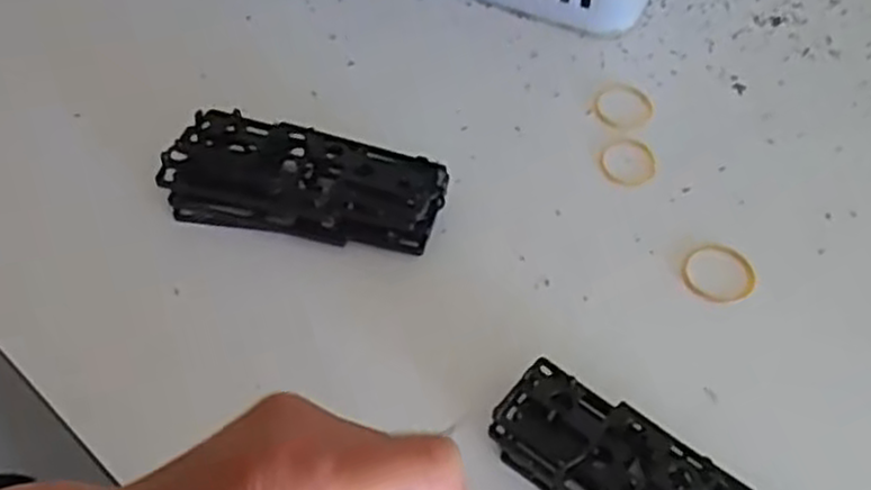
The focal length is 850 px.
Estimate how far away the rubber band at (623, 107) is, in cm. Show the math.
Opposite edges: (593, 107), (654, 108)
Real span ≈ 3.2 cm
Apparent span = √((654 - 593)² + (108 - 107)²) = 61 px
Depth = focal length · real span / apparent span = 850 · 3.2 / 61 = 44.6 cm
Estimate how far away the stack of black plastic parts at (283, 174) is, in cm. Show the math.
Opposite edges: (160, 158), (445, 202)
Real span ≈ 13.5 cm
Apparent span = √((445 - 160)² + (202 - 158)²) = 288 px
Depth = focal length · real span / apparent span = 850 · 13.5 / 288 = 39.8 cm
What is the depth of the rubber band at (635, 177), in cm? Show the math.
Opposite edges: (598, 162), (655, 162)
Real span ≈ 2.9 cm
Apparent span = 655 - 598 = 57 px
Depth = focal length · real span / apparent span = 850 · 2.9 / 57 = 43.2 cm
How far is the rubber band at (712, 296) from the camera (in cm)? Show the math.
Opposite edges: (680, 274), (757, 274)
Real span ≈ 3.5 cm
Apparent span = 757 - 680 = 77 px
Depth = focal length · real span / apparent span = 850 · 3.5 / 77 = 38.6 cm
